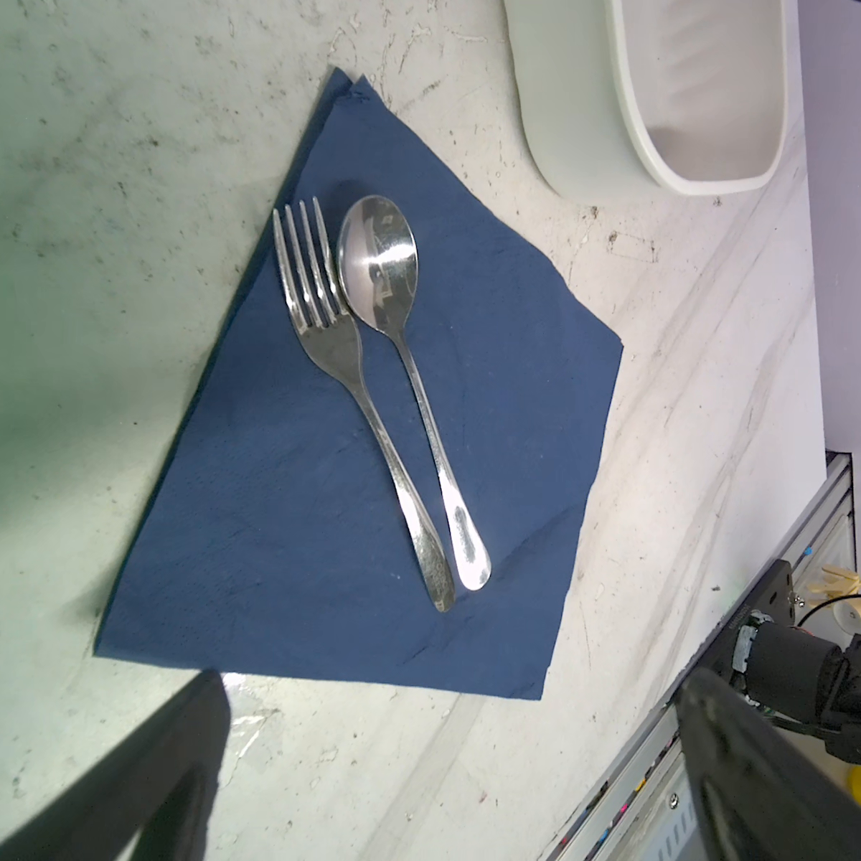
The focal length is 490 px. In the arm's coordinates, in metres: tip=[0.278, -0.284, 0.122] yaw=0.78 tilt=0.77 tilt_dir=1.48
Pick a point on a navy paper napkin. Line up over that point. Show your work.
Navy paper napkin: at (307, 485)
Spot straight below the gripper: (287, 574)
Offset right in the image ≈ 0.006 m
Offset up in the image ≈ 0.029 m
Image right, in the arm's axes = (cos(yaw), sin(yaw)) = (cos(0.78), sin(0.78)) = (0.711, 0.703)
Image up, in the arm's axes = (-sin(yaw), cos(yaw)) = (-0.703, 0.711)
Move = offset right · image right + offset up · image up = 0.006 · (0.711, 0.703) + 0.029 · (-0.703, 0.711) = (-0.016, 0.025) m
Goal = tip + move = (0.278, -0.284) + (-0.016, 0.025) = (0.262, -0.259) m
Distance to move = √((-0.016)² + 0.025²) = 0.030 m
Lined up already (within 0.02 m)? 0.030 ≥ 0.02, so no
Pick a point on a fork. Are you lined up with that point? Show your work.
Fork: at (352, 374)
Spot straight below the gripper: (287, 574)
Offset right in the image ≈ 0.023 m
Offset up in the image ≈ 0.069 m
Image right, in the arm's axes = (cos(yaw), sin(yaw)) = (cos(0.78), sin(0.78)) = (0.711, 0.703)
Image up, in the arm's axes = (-sin(yaw), cos(yaw)) = (-0.703, 0.711)
Move = offset right · image right + offset up · image up = 0.023 · (0.711, 0.703) + 0.069 · (-0.703, 0.711) = (-0.032, 0.065) m
Goal = tip + move = (0.278, -0.284) + (-0.032, 0.065) = (0.246, -0.219) m
Distance to move = √((-0.032)² + 0.065²) = 0.072 m
Lined up (within 0.02 m)? 0.072 ≥ 0.02, so no
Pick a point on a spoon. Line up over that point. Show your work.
Spoon: at (381, 253)
Spot straight below the gripper: (287, 574)
Offset right in the image ≈ 0.031 m
Offset up in the image ≈ 0.110 m
Image right, in the arm's axes = (cos(yaw), sin(yaw)) = (cos(0.78), sin(0.78)) = (0.711, 0.703)
Image up, in the arm's axes = (-sin(yaw), cos(yaw)) = (-0.703, 0.711)
Move = offset right · image right + offset up · image up = 0.031 · (0.711, 0.703) + 0.110 · (-0.703, 0.711) = (-0.055, 0.100) m
Goal = tip + move = (0.278, -0.284) + (-0.055, 0.100) = (0.223, -0.184) m
Distance to move = √((-0.055)² + 0.100²) = 0.114 m
Lined up already (within 0.02 m)? 0.114 ≥ 0.02, so no
